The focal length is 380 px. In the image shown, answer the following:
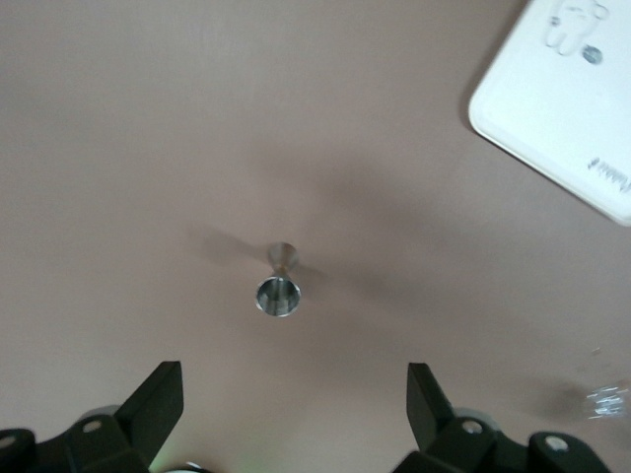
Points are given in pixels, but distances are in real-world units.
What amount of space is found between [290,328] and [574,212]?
1.392ft

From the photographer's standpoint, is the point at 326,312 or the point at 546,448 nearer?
the point at 546,448

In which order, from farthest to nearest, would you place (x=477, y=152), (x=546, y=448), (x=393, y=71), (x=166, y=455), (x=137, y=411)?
(x=166, y=455)
(x=477, y=152)
(x=393, y=71)
(x=137, y=411)
(x=546, y=448)

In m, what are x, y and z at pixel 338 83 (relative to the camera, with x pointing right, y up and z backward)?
(0.023, 0.183, -0.443)

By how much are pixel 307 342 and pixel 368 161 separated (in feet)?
0.897

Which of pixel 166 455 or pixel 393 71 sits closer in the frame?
pixel 393 71

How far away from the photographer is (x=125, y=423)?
4.64 inches

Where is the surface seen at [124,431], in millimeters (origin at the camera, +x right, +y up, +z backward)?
(-59, -58, -115)

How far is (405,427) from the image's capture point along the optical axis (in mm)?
627

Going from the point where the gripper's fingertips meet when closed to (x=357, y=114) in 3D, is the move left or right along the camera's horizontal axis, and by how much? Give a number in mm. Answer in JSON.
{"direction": "right", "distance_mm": 57}

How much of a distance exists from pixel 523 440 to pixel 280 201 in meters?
0.588

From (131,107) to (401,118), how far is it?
1.040ft

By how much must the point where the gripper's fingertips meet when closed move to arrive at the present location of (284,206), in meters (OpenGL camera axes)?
(-0.033, 0.106, -0.326)

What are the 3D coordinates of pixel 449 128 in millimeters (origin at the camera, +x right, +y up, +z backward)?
(160, 138, -468)

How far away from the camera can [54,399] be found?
565mm

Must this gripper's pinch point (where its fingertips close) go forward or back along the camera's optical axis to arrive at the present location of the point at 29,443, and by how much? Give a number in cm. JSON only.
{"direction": "back", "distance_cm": 6.6}

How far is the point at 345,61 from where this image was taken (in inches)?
17.12

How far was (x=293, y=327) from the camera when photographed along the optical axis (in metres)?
0.550

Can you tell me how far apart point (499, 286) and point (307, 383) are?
0.320 m

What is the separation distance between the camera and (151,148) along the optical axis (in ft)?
1.487

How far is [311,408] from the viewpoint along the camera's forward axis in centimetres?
60.1

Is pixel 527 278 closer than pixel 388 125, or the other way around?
pixel 388 125

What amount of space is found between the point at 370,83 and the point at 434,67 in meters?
0.077

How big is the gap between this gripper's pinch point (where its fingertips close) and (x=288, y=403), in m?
0.473

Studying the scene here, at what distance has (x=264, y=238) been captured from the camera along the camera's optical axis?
502mm

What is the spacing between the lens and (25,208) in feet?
1.534

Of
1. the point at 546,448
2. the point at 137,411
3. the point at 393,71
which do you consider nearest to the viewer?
the point at 546,448
